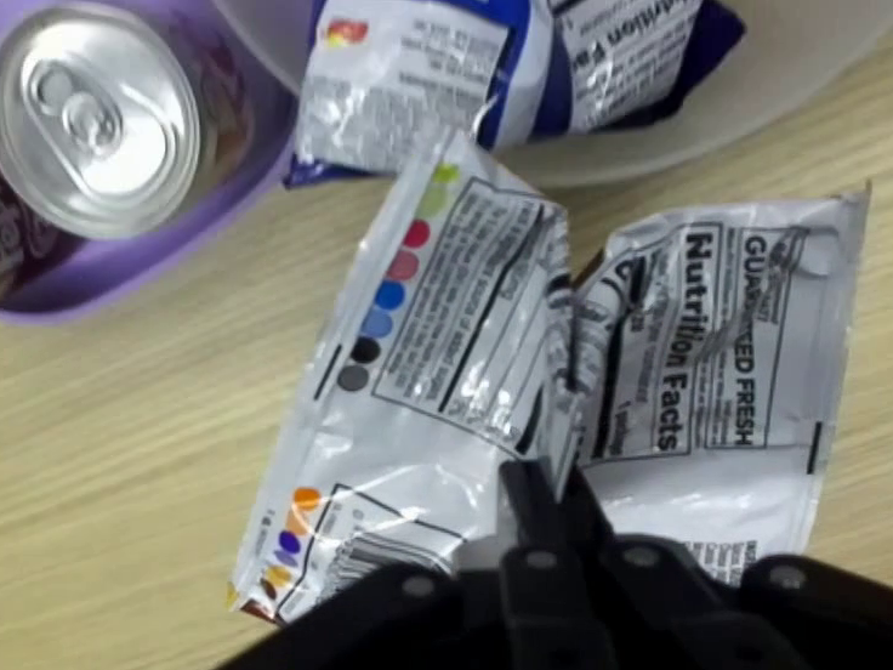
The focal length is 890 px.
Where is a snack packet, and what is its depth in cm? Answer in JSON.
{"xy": [434, 395], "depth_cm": 17.5}
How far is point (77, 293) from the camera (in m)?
0.327
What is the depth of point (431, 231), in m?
0.172
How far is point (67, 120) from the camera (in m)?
0.215
